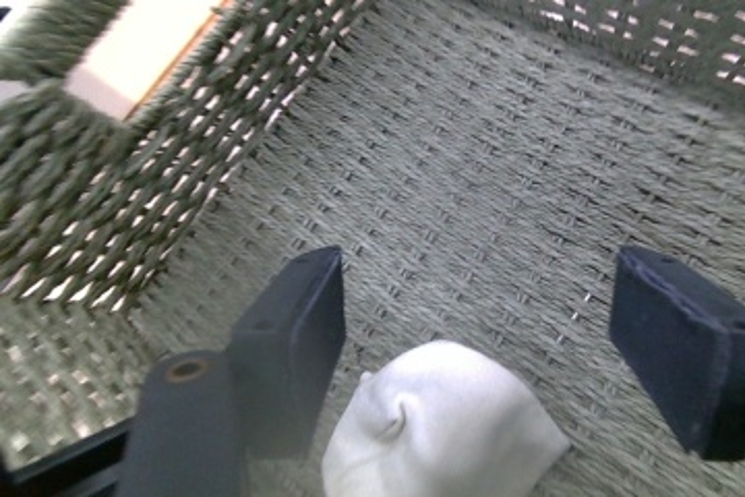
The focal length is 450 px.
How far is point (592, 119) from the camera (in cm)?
21.3
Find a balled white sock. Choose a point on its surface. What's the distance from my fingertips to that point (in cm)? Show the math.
Where the fingertips would meet: at (473, 273), depth ≈ 11.2 cm
Balled white sock: at (439, 435), depth ≈ 15.1 cm
Ahead = object depth − fingertip depth = 15.1 − 11.2 = 3.9 cm
Right of the fingertips ≈ -0.8 cm
Down from the fingertips ≈ 5.7 cm
Straight-line distance = √(ahead² + right² + down²) = √(3.9² + (-0.8)² + 5.7²) = 7.0 cm
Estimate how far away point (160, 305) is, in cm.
23.1
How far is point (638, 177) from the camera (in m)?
0.200
